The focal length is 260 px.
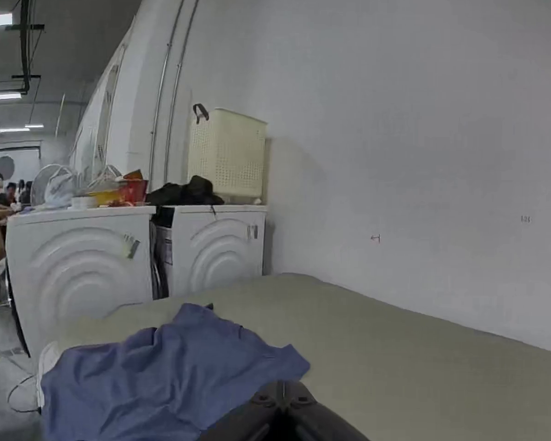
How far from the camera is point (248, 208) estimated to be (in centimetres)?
132.0

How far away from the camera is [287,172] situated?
1489 mm

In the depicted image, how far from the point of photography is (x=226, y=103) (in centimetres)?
190.6

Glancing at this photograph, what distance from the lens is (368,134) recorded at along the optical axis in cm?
115.8

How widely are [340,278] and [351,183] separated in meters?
0.47

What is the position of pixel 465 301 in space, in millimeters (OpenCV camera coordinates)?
(768, 295, 828)

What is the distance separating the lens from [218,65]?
78.81 inches

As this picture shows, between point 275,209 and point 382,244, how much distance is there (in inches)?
26.61

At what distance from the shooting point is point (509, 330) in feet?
2.22

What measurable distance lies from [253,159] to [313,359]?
1.12m

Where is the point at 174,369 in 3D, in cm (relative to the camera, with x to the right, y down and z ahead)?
(-22.7, 31.3, 47.5)

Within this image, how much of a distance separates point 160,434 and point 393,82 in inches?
57.53

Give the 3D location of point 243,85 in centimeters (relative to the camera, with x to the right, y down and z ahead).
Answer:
(-24.1, -99.9, 177.5)

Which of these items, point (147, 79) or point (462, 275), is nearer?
point (462, 275)

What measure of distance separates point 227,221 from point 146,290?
0.49 m

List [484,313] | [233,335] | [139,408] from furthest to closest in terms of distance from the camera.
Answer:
[484,313], [233,335], [139,408]

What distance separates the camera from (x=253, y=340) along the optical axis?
24.34 inches

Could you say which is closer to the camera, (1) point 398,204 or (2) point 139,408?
(2) point 139,408

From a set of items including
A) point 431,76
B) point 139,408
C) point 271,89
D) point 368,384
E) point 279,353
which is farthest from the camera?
point 271,89

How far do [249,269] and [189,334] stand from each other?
73.8 cm

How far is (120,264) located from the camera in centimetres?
84.7

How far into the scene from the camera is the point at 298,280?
4.035 feet

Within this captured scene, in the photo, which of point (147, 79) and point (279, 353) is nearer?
point (279, 353)
